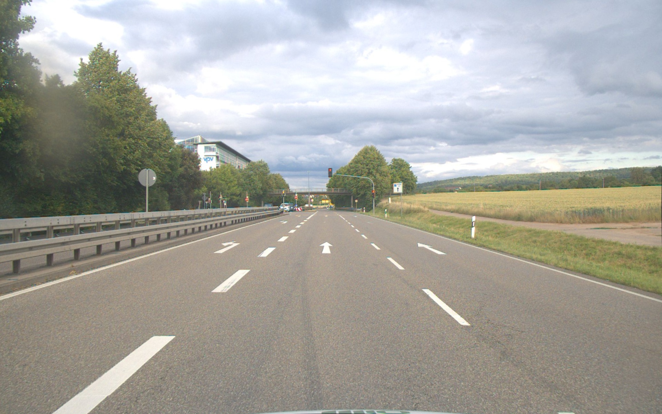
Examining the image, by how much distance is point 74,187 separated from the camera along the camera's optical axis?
41.3 m

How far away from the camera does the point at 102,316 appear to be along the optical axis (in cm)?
745

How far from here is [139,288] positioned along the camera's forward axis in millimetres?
9740

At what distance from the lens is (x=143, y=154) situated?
1833 inches

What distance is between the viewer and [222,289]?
9712mm

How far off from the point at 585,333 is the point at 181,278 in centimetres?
764

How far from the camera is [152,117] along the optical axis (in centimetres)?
4973

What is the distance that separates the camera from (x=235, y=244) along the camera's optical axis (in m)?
20.0

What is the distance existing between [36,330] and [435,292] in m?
6.07

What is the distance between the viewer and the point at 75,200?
4101cm

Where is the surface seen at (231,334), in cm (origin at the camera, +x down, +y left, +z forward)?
(144, 121, 644)

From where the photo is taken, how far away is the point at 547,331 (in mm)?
6756

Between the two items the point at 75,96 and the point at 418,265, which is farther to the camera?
the point at 75,96

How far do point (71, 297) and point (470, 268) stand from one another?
338 inches

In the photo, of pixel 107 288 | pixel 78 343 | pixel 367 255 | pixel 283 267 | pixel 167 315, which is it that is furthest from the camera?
pixel 367 255

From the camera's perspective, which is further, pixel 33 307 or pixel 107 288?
pixel 107 288

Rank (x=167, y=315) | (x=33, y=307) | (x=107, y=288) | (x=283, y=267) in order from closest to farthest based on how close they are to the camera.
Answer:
(x=167, y=315) < (x=33, y=307) < (x=107, y=288) < (x=283, y=267)

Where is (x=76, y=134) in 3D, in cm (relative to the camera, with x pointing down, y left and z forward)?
(-456, 1795, 3851)

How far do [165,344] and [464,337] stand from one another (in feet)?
10.9

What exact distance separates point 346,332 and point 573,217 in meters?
31.9

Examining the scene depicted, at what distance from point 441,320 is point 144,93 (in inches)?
1831

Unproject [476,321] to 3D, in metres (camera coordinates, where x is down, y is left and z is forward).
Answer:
(1.46, -1.82, 7.25)

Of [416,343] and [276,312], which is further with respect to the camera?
[276,312]
